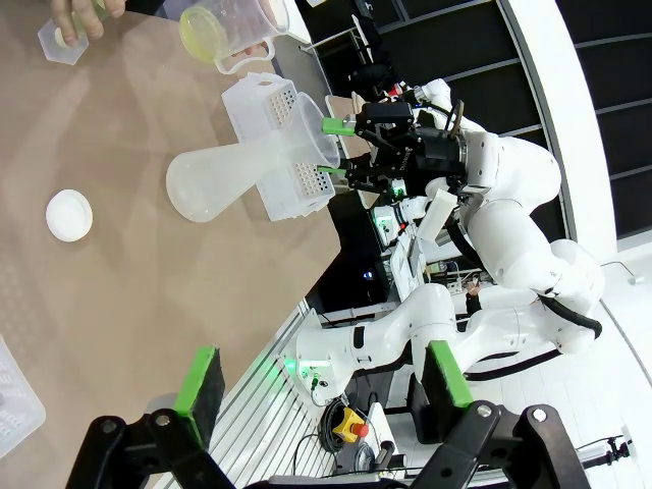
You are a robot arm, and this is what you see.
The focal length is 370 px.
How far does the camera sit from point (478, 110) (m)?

4.228 metres

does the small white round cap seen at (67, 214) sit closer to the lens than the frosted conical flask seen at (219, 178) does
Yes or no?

Yes

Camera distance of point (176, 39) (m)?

0.542 metres

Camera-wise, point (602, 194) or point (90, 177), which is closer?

Point (90, 177)

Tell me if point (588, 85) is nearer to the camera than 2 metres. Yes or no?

No

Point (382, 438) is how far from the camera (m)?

1.121 metres

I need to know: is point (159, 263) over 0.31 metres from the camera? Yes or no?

Yes

